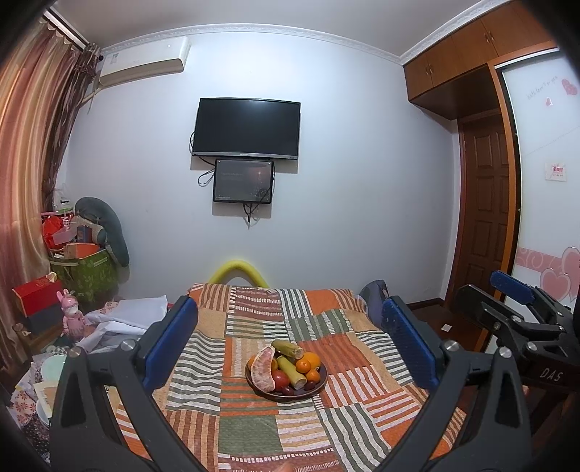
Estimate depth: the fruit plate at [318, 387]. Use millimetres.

Maybe 397 mm.

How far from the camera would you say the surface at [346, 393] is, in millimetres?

Roughly 402 mm from the viewpoint.

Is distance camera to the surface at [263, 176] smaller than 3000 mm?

yes

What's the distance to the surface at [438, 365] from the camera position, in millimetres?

It's roughly 76 mm from the lens.

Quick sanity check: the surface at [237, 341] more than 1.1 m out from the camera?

no

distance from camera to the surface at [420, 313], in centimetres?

The depth is 183.3 cm.

